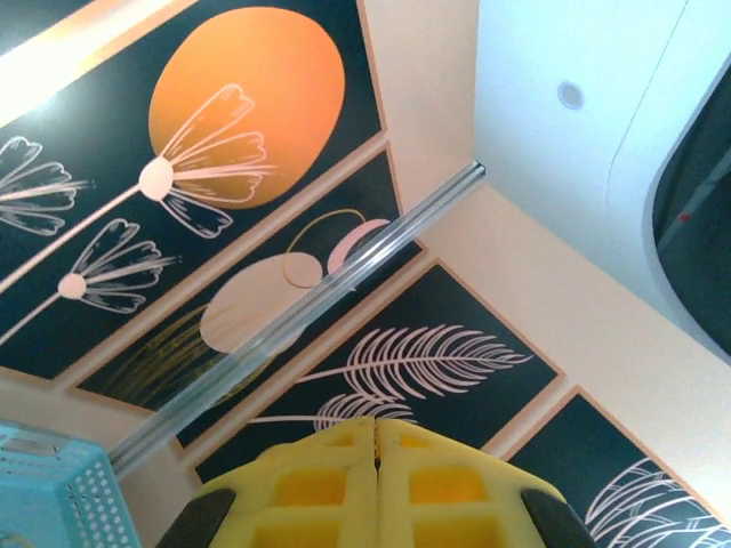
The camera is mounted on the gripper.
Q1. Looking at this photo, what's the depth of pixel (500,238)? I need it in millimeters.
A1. 917 millimeters.

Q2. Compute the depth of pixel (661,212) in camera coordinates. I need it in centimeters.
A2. 225.3 centimeters.

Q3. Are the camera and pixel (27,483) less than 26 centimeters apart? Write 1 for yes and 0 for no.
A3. 0

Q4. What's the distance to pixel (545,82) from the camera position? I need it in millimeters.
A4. 1964 millimeters.

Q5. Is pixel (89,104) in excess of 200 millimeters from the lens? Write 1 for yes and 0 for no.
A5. 1

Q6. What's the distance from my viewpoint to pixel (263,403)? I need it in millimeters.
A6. 861 millimeters.

